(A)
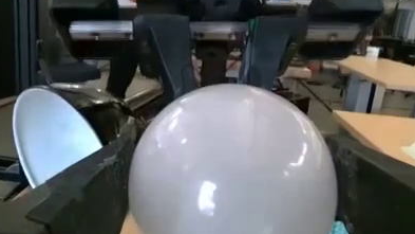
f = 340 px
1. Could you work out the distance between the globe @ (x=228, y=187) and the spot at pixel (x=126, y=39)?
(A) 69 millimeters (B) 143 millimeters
(B)
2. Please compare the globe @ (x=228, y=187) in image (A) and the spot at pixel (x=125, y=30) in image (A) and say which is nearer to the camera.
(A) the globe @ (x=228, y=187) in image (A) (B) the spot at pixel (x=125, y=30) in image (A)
(A)
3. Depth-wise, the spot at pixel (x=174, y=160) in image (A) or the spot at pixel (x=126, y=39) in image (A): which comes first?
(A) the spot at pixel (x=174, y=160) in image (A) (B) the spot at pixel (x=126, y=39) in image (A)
(A)
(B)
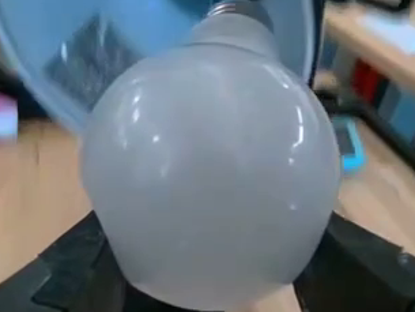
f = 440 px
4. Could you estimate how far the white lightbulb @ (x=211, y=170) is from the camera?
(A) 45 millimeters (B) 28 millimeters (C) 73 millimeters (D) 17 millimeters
(C)
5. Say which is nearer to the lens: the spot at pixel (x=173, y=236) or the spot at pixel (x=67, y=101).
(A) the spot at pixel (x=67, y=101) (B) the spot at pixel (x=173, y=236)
(B)
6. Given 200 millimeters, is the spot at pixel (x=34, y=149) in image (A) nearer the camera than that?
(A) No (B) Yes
(A)
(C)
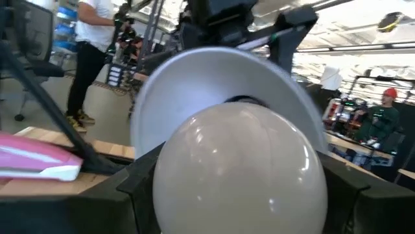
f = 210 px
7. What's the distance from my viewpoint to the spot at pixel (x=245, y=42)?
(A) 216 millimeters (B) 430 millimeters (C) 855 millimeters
(A)
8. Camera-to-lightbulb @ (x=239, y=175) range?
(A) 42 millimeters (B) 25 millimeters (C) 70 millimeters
(C)
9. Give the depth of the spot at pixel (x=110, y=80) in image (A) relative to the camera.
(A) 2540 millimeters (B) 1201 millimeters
(A)
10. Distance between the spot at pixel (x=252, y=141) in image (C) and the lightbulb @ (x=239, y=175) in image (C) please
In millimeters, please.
13 millimeters.
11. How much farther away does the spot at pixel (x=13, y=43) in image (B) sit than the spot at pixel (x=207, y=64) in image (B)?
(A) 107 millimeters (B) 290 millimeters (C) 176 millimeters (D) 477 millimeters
(A)
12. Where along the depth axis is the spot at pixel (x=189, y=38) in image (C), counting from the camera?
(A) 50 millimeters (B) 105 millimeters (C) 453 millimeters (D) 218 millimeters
(D)
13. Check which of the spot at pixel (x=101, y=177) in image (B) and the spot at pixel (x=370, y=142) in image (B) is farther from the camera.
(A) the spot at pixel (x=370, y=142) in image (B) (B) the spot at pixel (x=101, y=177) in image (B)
(A)
